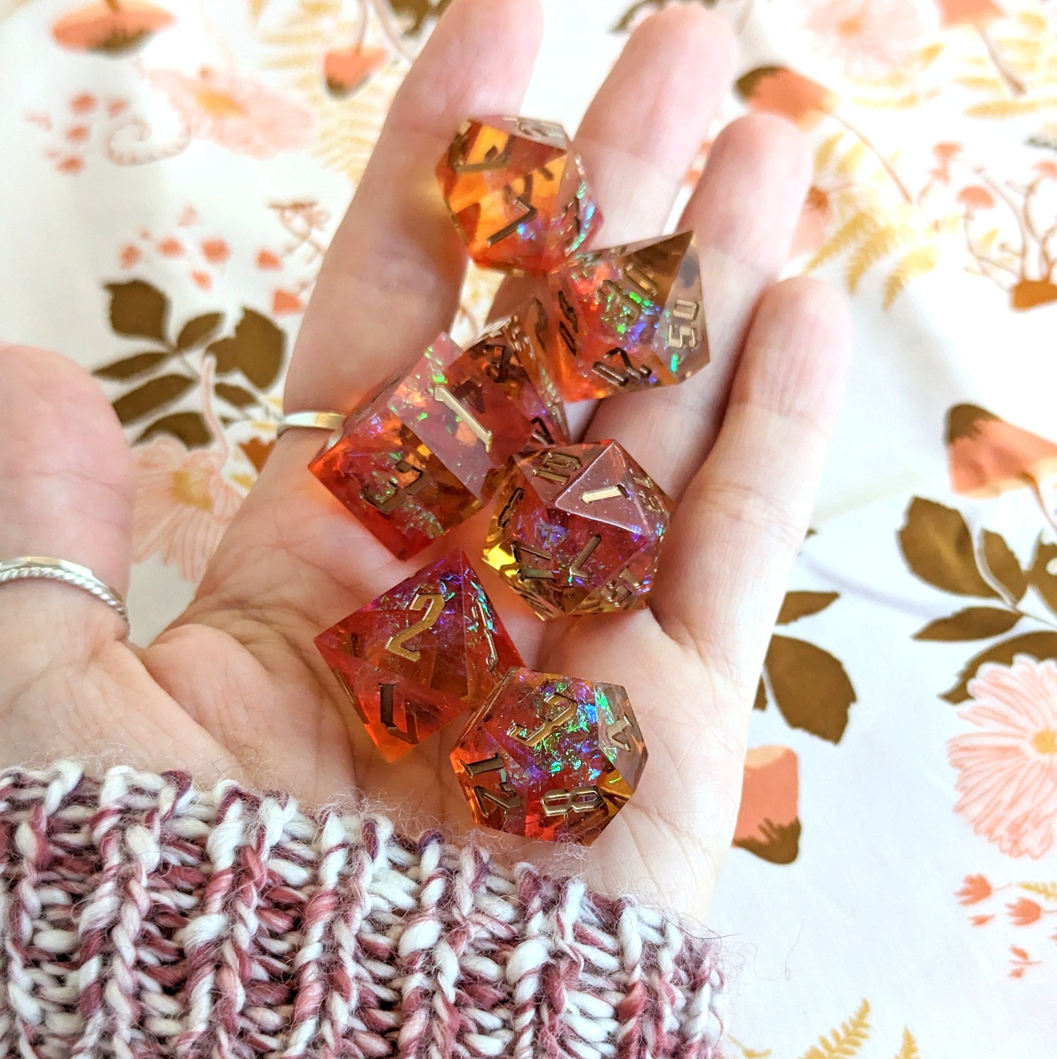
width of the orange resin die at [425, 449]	1.8 centimetres
